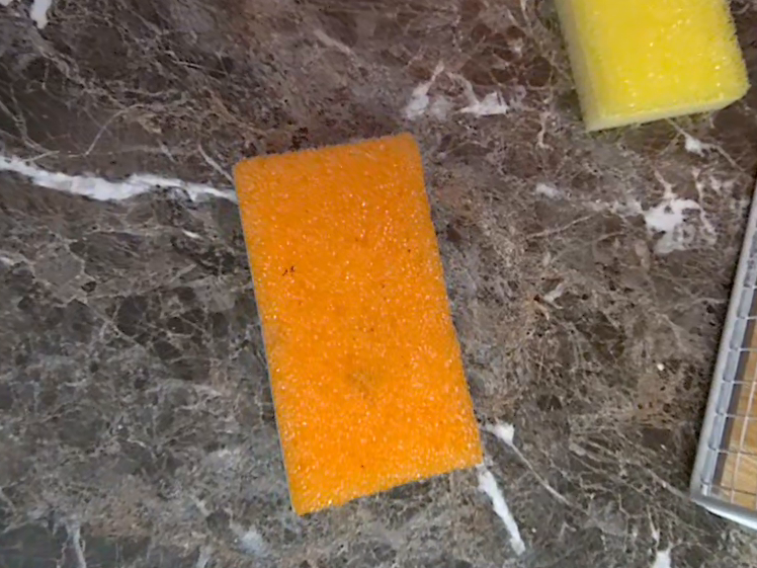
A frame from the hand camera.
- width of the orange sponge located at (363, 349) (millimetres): 66
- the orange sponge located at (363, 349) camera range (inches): 9.4
